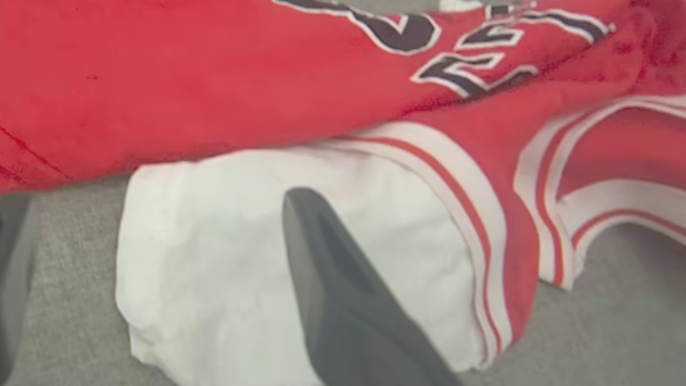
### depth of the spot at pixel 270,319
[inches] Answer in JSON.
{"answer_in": 7.8}

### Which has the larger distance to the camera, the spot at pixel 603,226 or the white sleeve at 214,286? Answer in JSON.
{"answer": "spot at pixel 603,226"}

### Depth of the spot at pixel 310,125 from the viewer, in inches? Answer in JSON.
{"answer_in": 8.6}

